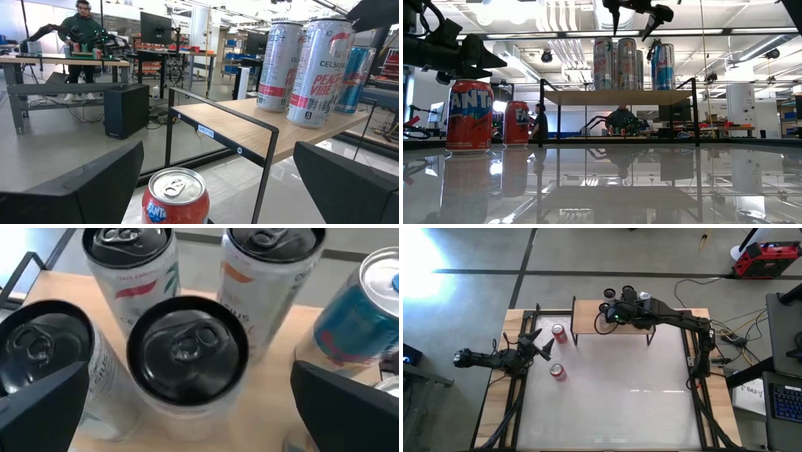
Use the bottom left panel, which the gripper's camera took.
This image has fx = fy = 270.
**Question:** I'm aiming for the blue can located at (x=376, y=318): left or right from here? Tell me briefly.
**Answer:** Looks like right.

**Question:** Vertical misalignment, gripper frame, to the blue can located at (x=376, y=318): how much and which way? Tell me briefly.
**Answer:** A correction of 1.0 cm up.

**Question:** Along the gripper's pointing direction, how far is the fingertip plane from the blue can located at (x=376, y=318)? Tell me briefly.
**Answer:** About 4.8 cm, forward only.

